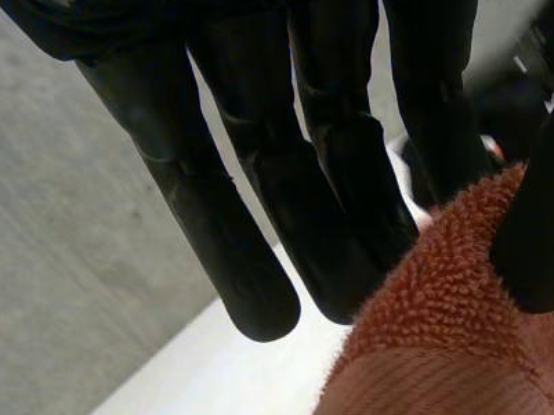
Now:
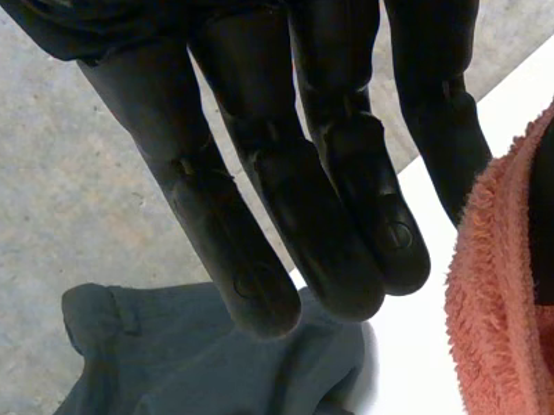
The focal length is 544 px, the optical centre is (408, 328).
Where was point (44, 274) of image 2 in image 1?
out of view
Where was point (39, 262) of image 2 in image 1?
out of view
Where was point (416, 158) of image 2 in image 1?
[155, 355]
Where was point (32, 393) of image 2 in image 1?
out of view
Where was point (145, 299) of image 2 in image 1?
out of view
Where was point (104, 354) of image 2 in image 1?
out of view
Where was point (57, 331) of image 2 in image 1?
out of view
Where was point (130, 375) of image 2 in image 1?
out of view
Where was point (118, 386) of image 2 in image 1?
out of view
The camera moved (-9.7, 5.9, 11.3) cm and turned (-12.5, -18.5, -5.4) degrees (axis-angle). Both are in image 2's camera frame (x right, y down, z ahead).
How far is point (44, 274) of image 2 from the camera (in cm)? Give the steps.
In image 1: out of view, so can't triangulate
Estimated depth ≈ 55.4 cm
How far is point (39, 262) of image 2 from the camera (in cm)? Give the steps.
In image 1: out of view, so can't triangulate
Estimated depth ≈ 54.9 cm
